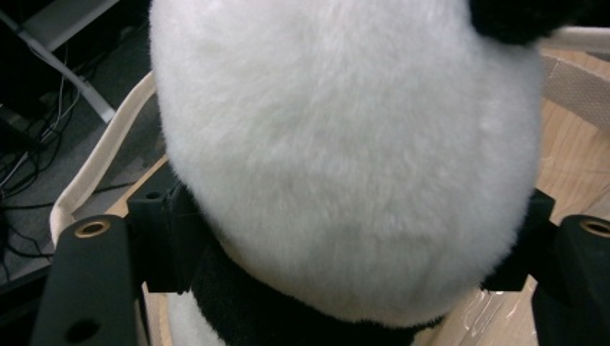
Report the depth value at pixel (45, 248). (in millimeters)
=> 1229mm
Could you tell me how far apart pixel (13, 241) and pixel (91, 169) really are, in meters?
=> 1.590m
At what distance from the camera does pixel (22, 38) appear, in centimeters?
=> 137.4cm
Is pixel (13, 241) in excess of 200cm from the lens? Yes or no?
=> no
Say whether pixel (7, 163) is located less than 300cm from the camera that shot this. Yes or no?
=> yes
